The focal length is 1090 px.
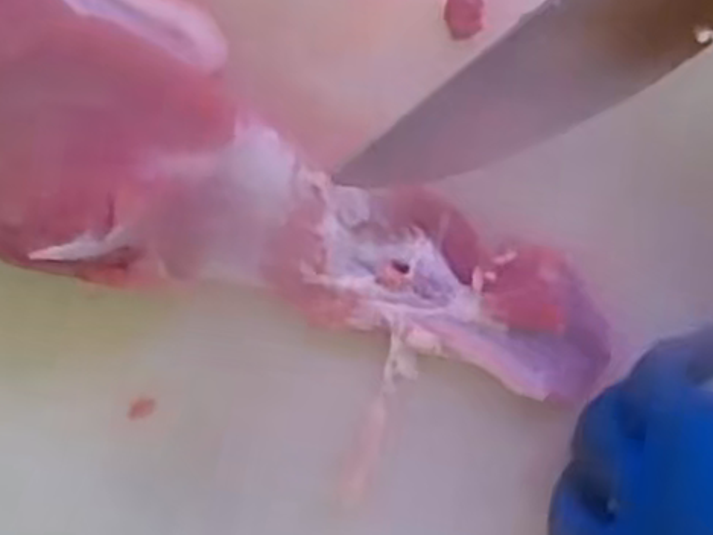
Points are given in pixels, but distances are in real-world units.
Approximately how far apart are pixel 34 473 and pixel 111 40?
0.477ft

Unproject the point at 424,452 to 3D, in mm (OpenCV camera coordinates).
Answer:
(23, 62, 378)

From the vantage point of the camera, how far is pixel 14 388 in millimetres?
377

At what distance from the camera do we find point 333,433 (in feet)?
1.239

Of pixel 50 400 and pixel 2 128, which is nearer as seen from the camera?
pixel 2 128

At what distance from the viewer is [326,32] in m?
0.387

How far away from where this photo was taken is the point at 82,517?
0.367 meters

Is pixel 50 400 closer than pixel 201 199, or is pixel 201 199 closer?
pixel 201 199

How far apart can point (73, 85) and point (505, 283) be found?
153 mm

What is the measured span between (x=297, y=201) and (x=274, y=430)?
7.9cm

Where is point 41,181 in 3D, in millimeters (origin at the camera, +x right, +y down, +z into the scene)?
(-97, -27, 335)

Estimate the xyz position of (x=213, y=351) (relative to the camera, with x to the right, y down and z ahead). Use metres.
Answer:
(-0.049, 0.029, 0.381)

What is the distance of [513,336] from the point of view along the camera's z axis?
0.368m

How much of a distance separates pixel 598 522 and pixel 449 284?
88mm

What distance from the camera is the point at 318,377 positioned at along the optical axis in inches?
15.03

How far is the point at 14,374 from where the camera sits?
377 millimetres

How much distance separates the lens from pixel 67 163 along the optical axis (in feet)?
1.101

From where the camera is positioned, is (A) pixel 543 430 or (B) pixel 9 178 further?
(A) pixel 543 430

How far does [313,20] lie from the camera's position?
388 mm

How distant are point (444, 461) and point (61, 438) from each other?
0.129 meters

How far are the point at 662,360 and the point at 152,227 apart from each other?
0.534 feet
